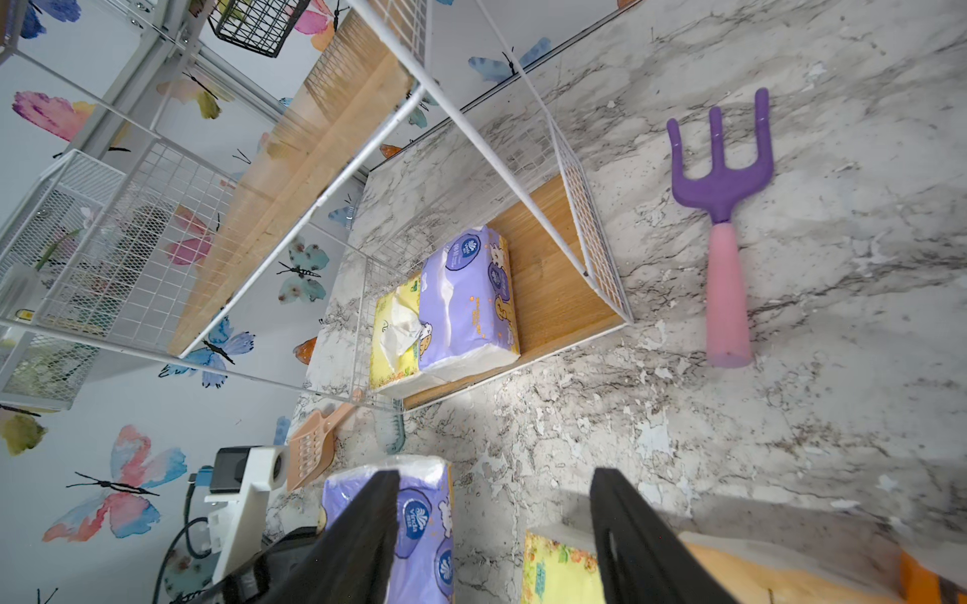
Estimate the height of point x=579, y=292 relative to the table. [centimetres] around 1.5 centimetres
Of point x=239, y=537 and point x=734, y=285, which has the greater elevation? point x=239, y=537
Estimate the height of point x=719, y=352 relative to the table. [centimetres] around 2.4 centimetres
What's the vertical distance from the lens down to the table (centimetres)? around 29.5 centimetres
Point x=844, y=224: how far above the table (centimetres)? around 0.0 centimetres
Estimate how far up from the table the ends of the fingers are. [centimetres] around 20.9 centimetres
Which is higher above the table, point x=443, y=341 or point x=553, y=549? point x=443, y=341
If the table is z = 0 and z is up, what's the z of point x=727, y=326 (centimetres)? around 2.3 centimetres
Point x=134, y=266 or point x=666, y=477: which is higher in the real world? point x=134, y=266
